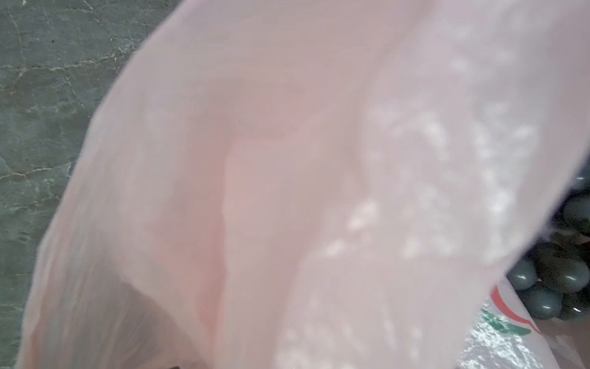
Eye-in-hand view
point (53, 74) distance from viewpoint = 0.13 meters
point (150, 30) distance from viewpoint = 0.14 meters
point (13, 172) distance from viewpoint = 0.11 meters
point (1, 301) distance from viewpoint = 0.10 meters
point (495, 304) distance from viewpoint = 0.14 meters
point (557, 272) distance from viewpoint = 0.14 meters
